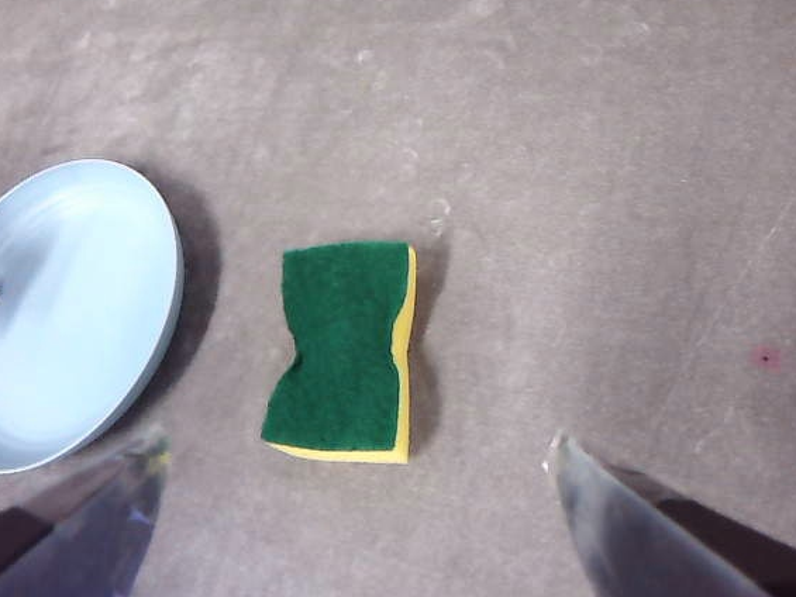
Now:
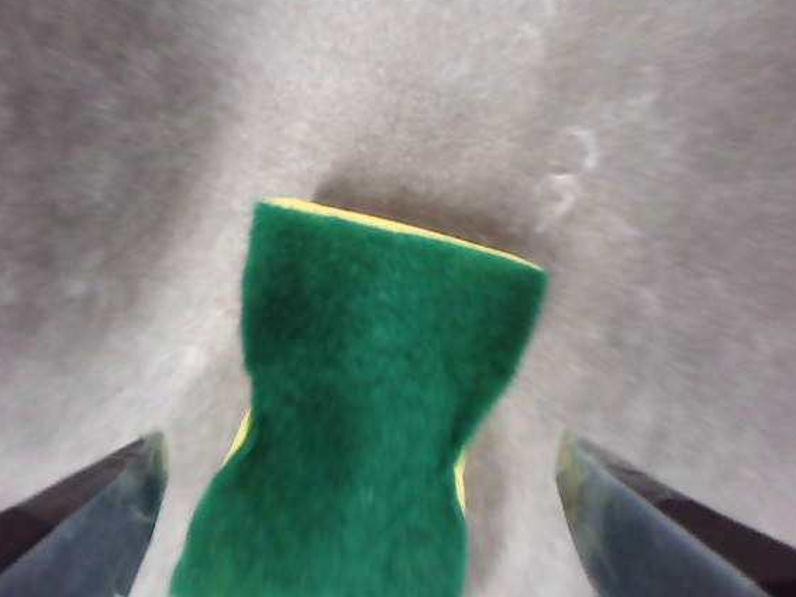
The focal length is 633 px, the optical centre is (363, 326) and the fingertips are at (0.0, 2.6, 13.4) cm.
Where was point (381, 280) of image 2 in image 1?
[334, 263]
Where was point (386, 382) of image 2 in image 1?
[342, 305]
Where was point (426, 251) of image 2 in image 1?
[350, 246]
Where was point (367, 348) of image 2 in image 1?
[331, 292]
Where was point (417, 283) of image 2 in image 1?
[349, 260]
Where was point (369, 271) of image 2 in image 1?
[328, 260]
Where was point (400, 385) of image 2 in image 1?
[350, 306]
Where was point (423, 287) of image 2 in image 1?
[352, 261]
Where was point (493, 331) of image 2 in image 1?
[388, 273]
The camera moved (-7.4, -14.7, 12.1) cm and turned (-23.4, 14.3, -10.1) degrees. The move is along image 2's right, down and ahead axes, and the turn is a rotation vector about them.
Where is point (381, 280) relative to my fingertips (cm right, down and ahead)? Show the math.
Match in image 1: (334, 263)
Lens distortion: small
With the camera's turn undone = (334, 263) rotated by (23.4, -14.3, 10.1) degrees = (193, -57)
Parallax in y = -57 − 280 = -337 px
Pixels from centre = -57 − 326 = -383 px
Depth = (focal length × move down − pixels from centre × move ahead) ÷ parallax = (633 × (-14.7) − (-383) × 12.1) ÷ (-337) = (-9305.1 − (-4634.3)) ÷ (-337) = -4670.8 ÷ (-337) = 13.9 cm
Right of the camera = (x − centre x) × depth ÷ focal length = (381 − 363) × 13.9 ÷ 633 = 0.4 cm
Down from the camera = (y − centre y) × depth ÷ focal length = (280 − 326) × 13.9 ÷ 633 = -1.0 cm
Offset = (right, down, depth) − fingertips = (0.4, -1.0, 13.9) − (0.0, 2.6, 13.4) = (0.4, -3.6, 0.5) cm
Between the fingers? no
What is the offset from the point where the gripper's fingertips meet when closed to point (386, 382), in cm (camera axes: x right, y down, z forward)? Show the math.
Match in image 1: (342, 305)
Lens distortion: small
With the camera's turn undone = (342, 305) rotated by (23.4, -14.3, 10.1) degrees = (196, 0)
Parallax in y = 0 − 382 = -382 px
Pixels from centre = 0 − 326 = -326 px
Depth = (focal length × move down − pixels from centre × move ahead) ÷ parallax = (633 × (-14.7) − (-326) × 12.1) ÷ (-382) = (-9305.1 − (-3944.6)) ÷ (-382) = -5360.5 ÷ (-382) = 14.0 cm
Right of the camera = (x − centre x) × depth ÷ focal length = (386 − 363) × 14.0 ÷ 633 = 0.5 cm
Down from the camera = (y − centre y) × depth ÷ focal length = (382 − 326) × 14.0 ÷ 633 = 1.2 cm
Offset = (right, down, depth) − fingertips = (0.5, 1.2, 14.0) − (0.0, 2.6, 13.4) = (0.5, -1.4, 0.6) cm
Between the fingers? maybe
